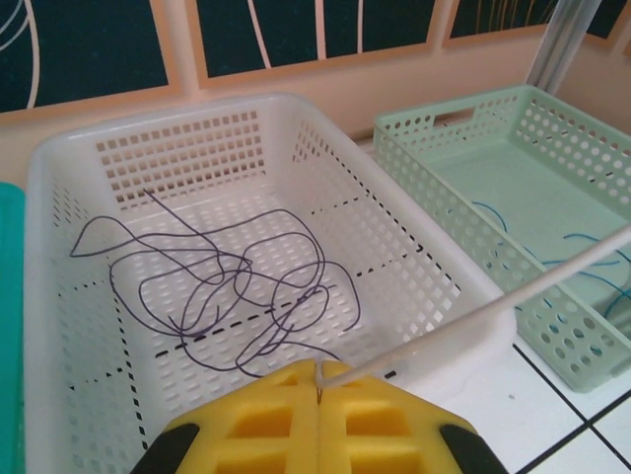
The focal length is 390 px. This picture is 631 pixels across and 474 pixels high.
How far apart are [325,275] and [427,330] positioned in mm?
117

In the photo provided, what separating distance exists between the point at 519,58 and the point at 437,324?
570 mm

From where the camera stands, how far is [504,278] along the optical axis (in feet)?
1.099

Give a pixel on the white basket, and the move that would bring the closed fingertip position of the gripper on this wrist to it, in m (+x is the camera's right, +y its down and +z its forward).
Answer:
[178,148], offset (-0.141, -0.128, 0.309)

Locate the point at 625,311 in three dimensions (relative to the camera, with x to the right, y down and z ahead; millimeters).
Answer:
(294, 68, 364)

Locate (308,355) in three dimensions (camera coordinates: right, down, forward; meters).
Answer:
(-0.004, 0.095, 0.319)

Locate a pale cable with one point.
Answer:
(475, 315)

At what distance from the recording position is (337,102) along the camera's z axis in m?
0.533

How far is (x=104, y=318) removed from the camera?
290 millimetres

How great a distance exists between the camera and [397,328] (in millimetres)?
324

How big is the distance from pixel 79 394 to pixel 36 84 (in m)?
0.305

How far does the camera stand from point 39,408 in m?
0.184

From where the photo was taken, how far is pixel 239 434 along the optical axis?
70mm

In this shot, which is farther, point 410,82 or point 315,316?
point 410,82

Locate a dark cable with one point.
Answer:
[238,281]

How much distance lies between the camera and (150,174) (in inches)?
15.83

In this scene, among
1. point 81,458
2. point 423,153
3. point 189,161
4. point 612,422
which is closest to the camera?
point 81,458

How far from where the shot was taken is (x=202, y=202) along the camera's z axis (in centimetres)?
44.1

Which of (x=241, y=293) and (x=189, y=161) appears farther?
(x=189, y=161)

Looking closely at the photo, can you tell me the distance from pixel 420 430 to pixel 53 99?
0.447 metres

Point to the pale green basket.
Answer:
[444,133]
